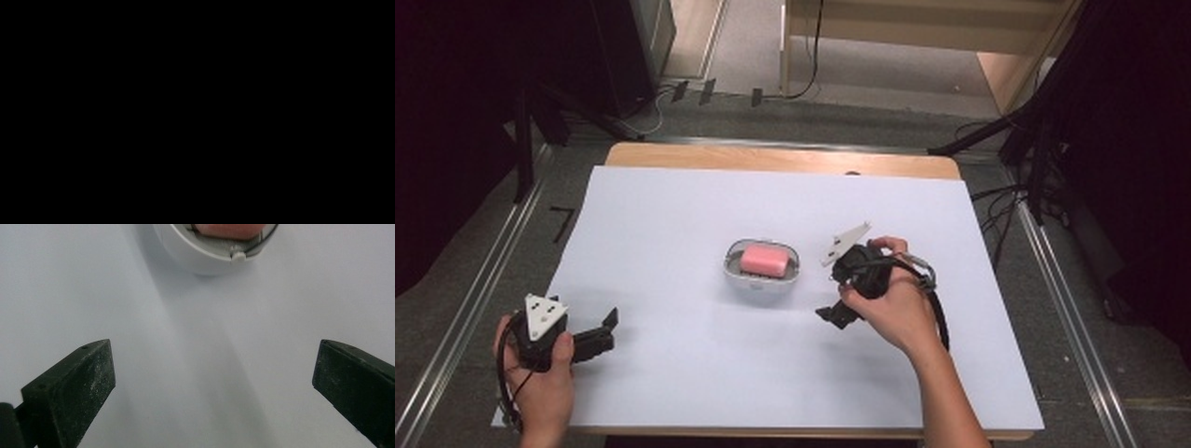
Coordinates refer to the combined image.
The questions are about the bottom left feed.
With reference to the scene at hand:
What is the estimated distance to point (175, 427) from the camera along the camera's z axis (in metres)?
0.15

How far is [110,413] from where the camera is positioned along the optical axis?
153 mm

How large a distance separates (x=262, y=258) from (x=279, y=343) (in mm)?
78

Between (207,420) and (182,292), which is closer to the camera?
(207,420)

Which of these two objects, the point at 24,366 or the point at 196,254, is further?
the point at 24,366

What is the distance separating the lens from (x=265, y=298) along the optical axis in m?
0.17

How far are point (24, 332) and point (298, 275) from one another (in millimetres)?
238

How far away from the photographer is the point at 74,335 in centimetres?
16.5

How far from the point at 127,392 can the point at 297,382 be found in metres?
0.13

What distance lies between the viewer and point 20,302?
0.17 m

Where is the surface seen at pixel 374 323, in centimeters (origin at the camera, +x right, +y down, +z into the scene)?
(15.0, -1.1, 17.1)

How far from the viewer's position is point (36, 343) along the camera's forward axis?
16.4 centimetres

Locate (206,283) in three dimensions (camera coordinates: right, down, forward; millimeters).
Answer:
(8, -46, 176)

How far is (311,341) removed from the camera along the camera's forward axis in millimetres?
167

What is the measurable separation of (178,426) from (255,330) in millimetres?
97

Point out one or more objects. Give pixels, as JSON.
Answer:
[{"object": "pink soap", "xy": [228, 230]}]

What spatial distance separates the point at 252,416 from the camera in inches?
6.07

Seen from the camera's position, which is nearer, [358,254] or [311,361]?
[311,361]
